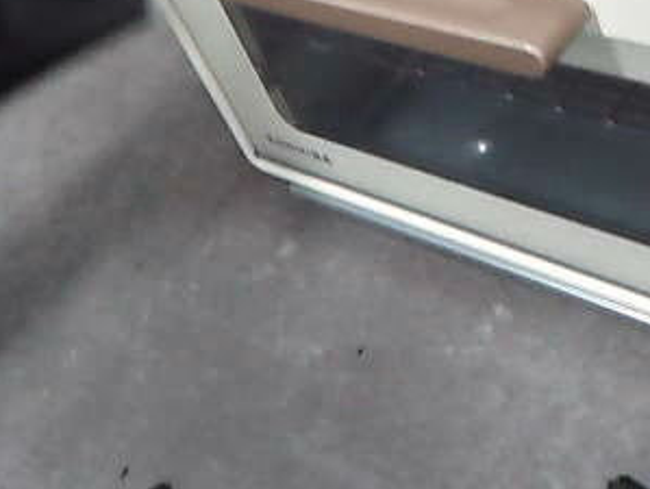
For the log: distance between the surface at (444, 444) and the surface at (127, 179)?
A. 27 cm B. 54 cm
A. 27 cm

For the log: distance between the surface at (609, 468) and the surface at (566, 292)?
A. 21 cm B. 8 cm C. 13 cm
B. 8 cm

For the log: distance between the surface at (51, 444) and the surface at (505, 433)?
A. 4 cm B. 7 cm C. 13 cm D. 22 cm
D. 22 cm

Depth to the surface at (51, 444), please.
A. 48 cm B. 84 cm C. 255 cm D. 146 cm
A. 48 cm

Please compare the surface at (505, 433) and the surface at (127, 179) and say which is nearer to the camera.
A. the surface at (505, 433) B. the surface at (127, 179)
A. the surface at (505, 433)

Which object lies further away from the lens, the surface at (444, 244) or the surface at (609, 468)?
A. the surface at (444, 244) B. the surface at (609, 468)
A. the surface at (444, 244)

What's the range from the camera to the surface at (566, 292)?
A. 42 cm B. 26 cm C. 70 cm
A. 42 cm

